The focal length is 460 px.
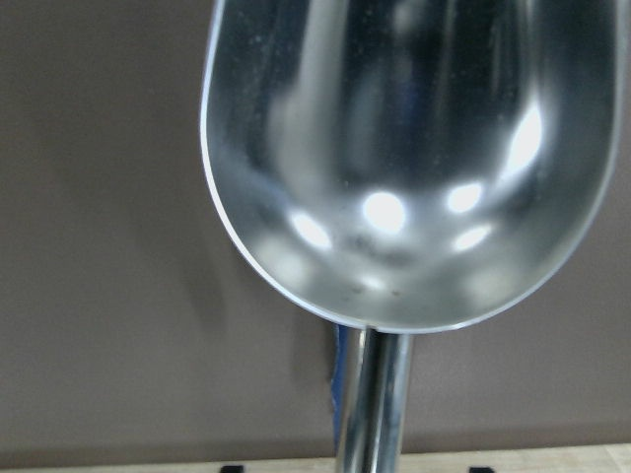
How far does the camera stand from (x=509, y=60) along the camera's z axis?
115 millimetres

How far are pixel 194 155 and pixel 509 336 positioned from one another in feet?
0.488

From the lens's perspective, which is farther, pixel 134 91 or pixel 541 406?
pixel 541 406

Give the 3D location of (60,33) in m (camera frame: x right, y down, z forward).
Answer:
(-0.089, -0.070, 0.159)

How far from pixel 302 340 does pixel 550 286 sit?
0.345 feet

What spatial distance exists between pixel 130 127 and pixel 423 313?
4.95 inches

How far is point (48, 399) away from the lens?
0.695ft

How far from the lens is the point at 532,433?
21.0 centimetres

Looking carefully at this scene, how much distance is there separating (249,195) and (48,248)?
0.378ft

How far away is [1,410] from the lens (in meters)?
0.215

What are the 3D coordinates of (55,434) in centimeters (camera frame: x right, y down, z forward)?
(-12.6, 9.6, 21.9)

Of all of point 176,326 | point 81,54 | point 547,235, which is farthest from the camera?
point 176,326

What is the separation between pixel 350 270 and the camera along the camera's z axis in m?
0.119

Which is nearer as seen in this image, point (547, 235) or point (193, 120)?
point (547, 235)

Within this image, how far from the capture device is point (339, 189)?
0.406ft

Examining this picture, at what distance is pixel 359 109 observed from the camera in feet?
0.401

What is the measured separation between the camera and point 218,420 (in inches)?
8.39

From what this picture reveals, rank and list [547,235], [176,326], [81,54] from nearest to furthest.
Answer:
1. [547,235]
2. [81,54]
3. [176,326]

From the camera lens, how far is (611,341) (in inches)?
7.60

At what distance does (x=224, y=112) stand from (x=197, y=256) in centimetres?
8.5

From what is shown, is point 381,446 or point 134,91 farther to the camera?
point 134,91

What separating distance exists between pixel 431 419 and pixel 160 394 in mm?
125

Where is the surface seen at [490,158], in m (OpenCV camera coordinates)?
(0.046, -0.020, 0.121)
